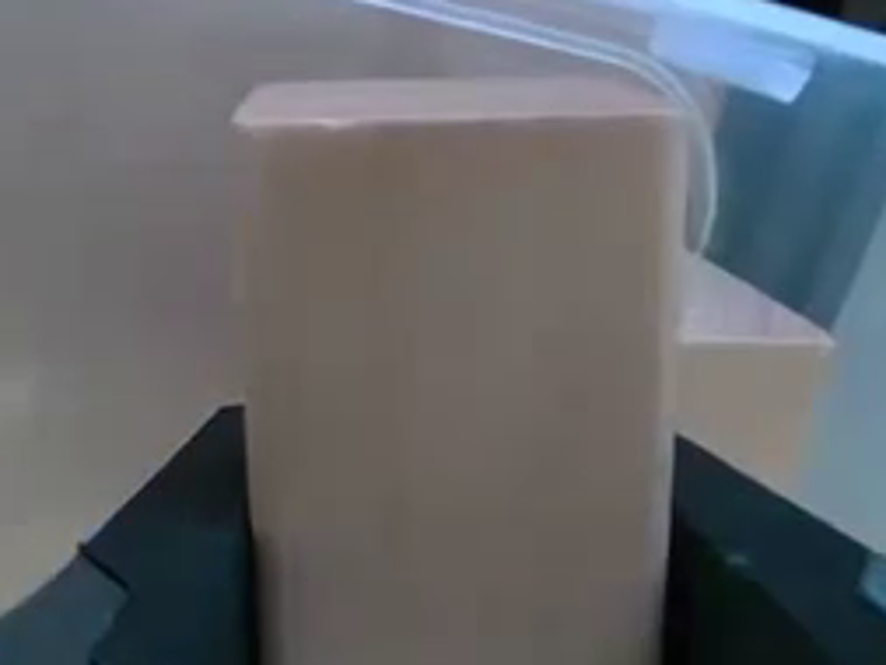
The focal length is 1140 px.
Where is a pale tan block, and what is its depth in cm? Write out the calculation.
Position in the image: (457, 400)
Edges: (250, 483), (667, 483)
Size in the image = 667 - 250 = 417 px
Real size ~ 2.6 cm
Distance = focal length * real size / size in the image = 1140 * 2.6 / 417 = 7.1 cm
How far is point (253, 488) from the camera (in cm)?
7.0
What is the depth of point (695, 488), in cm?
8.5
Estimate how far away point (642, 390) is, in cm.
6.7
